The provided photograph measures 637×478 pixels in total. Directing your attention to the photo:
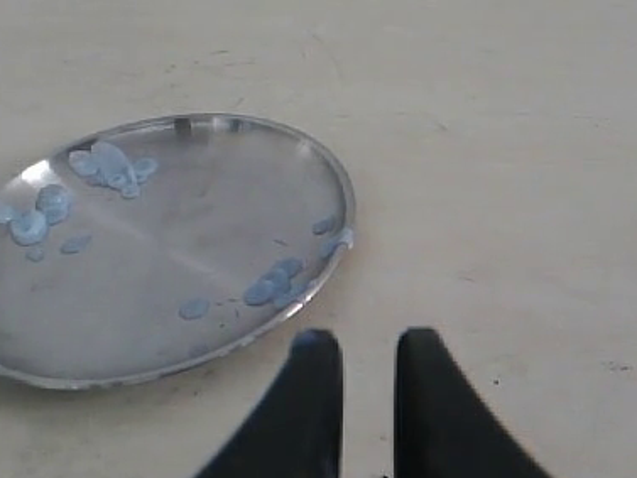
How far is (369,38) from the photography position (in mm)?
578

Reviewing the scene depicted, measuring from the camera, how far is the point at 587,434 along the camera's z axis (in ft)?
0.986

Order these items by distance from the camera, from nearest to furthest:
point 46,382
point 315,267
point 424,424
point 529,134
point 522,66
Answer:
point 424,424
point 46,382
point 315,267
point 529,134
point 522,66

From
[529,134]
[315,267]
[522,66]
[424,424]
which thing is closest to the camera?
[424,424]

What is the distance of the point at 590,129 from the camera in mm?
455

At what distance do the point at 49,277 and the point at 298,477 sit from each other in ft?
1.150

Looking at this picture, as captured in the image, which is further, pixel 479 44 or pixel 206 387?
pixel 479 44

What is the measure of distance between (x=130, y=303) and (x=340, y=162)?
138 millimetres

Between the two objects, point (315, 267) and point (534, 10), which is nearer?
point (315, 267)

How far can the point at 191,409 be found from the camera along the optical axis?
1.099ft

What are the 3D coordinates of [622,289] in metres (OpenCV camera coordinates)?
(0.131, 0.022, 0.354)

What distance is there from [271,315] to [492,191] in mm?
135

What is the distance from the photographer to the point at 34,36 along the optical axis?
64.4 centimetres

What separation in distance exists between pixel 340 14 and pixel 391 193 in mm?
239

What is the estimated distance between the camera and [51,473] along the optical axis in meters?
0.320

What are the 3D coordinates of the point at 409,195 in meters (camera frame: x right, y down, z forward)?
(0.047, -0.023, 0.426)

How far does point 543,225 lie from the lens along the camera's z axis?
0.394 m

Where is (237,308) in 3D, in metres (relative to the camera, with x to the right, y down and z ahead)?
(-0.035, 0.030, 0.372)

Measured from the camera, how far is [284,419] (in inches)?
3.52

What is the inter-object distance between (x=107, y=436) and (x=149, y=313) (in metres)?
0.064

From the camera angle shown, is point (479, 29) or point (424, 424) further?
point (479, 29)

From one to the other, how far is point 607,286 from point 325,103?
22.3 cm

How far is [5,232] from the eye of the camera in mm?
434
